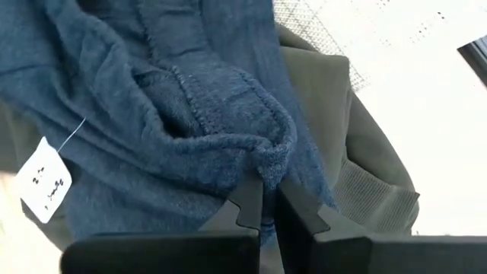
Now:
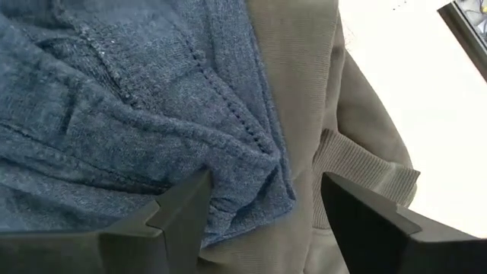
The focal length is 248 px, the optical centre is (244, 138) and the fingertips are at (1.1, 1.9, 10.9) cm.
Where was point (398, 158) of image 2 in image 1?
[400, 182]
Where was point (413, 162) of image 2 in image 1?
[414, 185]
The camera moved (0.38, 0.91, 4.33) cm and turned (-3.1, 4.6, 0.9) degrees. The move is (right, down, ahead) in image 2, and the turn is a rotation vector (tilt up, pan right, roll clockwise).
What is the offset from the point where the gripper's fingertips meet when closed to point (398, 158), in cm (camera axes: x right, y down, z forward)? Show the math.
Match in image 1: (400, 182)
Lens distortion: small
With the camera's turn undone = (400, 182) rotated by (3.1, -4.6, -0.9) degrees = (373, 164)
Parallax in x = 373 - 398 = -25 px
Pixels from centre = 373 - 244 = 129 px
Depth = (focal length * move right - pixels from centre * move ahead) / parallax = (248 * 0.38 - 129 * 4.33) / (-25) = (94.24 - 558.57) / (-25) = -464.33 / (-25) = 18.6 cm
Right of the camera = (x - centre x) * depth / focal length = (398 - 244) * 18.6 / 248 = 11.6 cm
Down from the camera = (y - centre y) * depth / focal length = (158 - 138) * 18.6 / 248 = 1.5 cm
From the fingertips = (right, down, depth) - fingertips = (11.6, 1.5, 18.6) - (1.1, 1.9, 10.9) = (10.5, -0.4, 7.7) cm
If I closed now, would that point be between the fingertips? no
